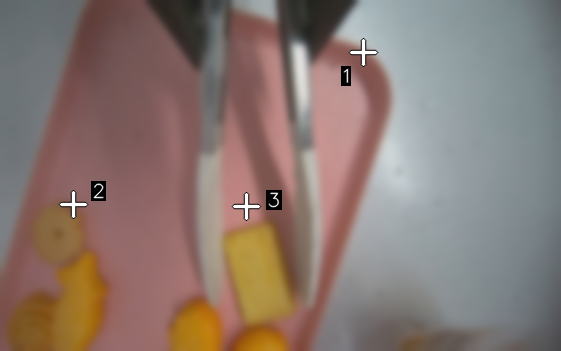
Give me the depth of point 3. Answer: Roughly 13.8 centimetres.
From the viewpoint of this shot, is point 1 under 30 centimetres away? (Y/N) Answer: Y.
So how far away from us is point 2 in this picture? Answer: Roughly 15.4 centimetres.
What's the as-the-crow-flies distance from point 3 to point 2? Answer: Roughly 13.8 centimetres.
